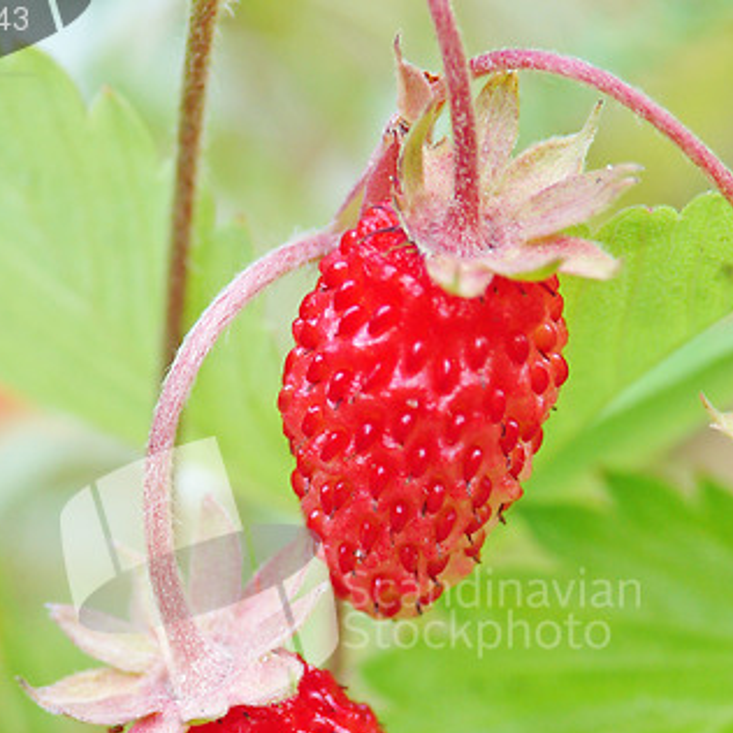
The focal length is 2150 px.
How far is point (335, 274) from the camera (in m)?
0.076
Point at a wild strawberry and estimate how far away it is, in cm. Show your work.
Pixel: (437, 351)
Edge pixels: (358, 606), (511, 77)
Apparent size = √((511 - 358)² + (606 - 77)²) = 551 px
Actual size ≈ 1.9 cm
Distance from the camera = focal length · actual size / apparent size = 2150 · 1.9 / 551 = 7.4 cm
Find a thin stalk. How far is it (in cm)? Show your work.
Pixel: (168, 441)
Edge pixels: (182, 692), (265, 256)
Apparent size = √((265 - 182)² + (692 - 256)²) = 444 px
Actual size ≈ 1.6 cm
Distance from the camera = focal length · actual size / apparent size = 2150 · 1.6 / 444 = 7.7 cm
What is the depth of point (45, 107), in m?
0.099
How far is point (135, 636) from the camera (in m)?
0.080
